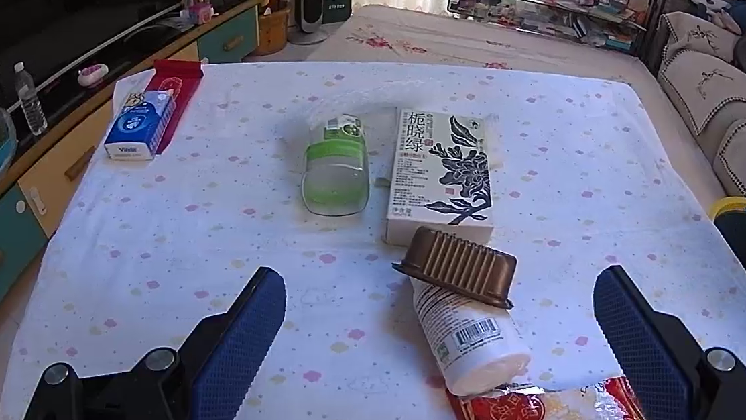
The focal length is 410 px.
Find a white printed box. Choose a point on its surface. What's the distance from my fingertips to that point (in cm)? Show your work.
Where the fingertips would meet: pixel (434, 272), depth ≈ 13.1 cm
White printed box: pixel (442, 176), depth ≈ 29.7 cm
Ahead = object depth − fingertip depth = 29.7 − 13.1 = 16.6 cm
Right of the fingertips ≈ 0.6 cm
Down from the fingertips ≈ -2.6 cm
Straight-line distance = √(ahead² + right² + down²) = √(16.6² + 0.6² + (-2.6)²) = 16.8 cm
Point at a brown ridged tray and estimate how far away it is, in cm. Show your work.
Location: (457, 268)
Opposite edges: (407, 247), (511, 284)
Size in the image = √((511 − 407)² + (284 − 247)²) = 110 px
Real size ≈ 5.8 cm
Distance from the camera = focal length × real size / size in the image = 410 × 5.8 / 110 = 21.6 cm
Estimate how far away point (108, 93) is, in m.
1.05
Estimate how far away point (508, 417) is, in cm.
18.1
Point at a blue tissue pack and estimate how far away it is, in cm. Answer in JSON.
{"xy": [137, 129], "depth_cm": 30.7}
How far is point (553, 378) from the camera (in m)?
0.22
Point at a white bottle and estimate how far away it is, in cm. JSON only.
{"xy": [472, 340], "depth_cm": 18.6}
